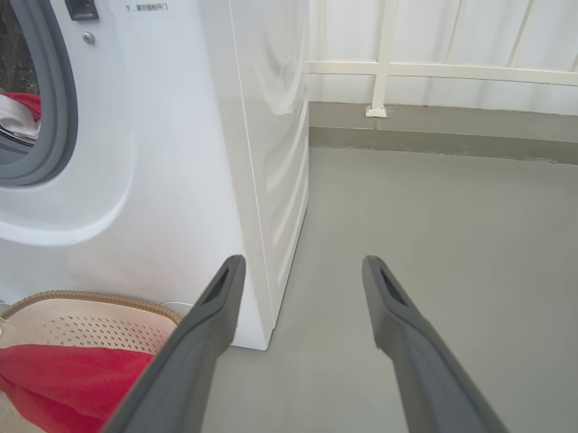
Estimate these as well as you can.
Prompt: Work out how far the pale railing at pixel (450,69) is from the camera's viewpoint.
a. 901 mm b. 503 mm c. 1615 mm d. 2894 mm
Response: a

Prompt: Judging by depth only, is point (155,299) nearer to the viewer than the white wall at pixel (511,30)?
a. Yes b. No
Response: a

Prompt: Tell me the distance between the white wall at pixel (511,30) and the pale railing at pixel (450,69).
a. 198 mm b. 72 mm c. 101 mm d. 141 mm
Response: a

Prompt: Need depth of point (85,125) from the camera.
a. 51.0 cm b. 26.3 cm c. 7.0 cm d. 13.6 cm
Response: b

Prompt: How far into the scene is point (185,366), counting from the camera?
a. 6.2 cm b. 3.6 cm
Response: a

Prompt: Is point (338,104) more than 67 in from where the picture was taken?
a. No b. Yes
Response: a

